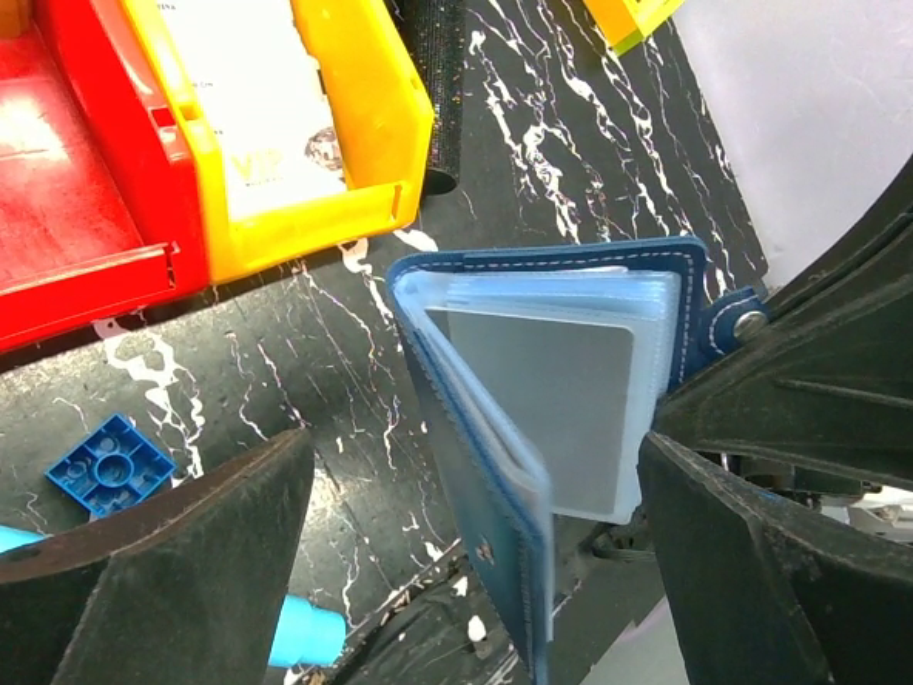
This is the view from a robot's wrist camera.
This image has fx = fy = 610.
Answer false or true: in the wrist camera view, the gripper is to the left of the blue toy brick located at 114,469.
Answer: false
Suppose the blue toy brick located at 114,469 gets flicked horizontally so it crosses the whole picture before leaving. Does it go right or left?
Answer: right
